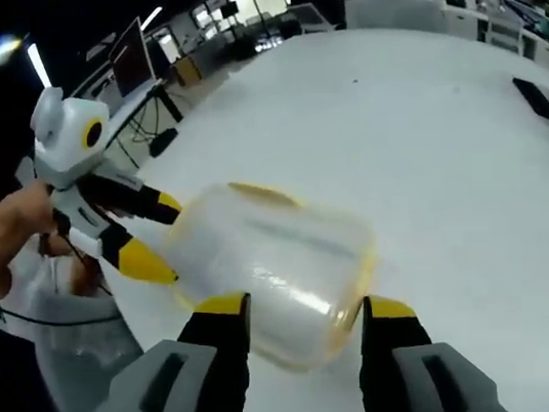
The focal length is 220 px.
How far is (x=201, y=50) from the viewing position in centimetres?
370.9

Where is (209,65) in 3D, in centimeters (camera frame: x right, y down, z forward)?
(-155.0, -309.0, 394.8)

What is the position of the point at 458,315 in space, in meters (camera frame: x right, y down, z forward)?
(0.150, 0.095, 0.115)

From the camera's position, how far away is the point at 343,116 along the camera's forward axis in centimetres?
30.7

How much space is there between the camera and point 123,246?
0.133m

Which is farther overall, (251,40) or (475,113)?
(251,40)

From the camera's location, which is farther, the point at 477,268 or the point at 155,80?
the point at 155,80

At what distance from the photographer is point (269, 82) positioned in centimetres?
50.2

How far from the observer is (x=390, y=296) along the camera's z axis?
6.06 inches

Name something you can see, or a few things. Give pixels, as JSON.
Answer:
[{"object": "container", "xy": [271, 269]}, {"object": "latch", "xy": [256, 194]}]

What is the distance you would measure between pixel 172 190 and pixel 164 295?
199mm

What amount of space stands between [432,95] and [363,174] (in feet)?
0.750

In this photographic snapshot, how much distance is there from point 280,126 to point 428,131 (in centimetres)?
23.6

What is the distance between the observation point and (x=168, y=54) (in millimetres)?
3729

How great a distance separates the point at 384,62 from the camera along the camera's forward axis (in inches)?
15.09

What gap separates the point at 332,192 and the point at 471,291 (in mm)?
183

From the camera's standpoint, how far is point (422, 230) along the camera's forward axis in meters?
0.171

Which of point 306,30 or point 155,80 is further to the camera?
point 306,30
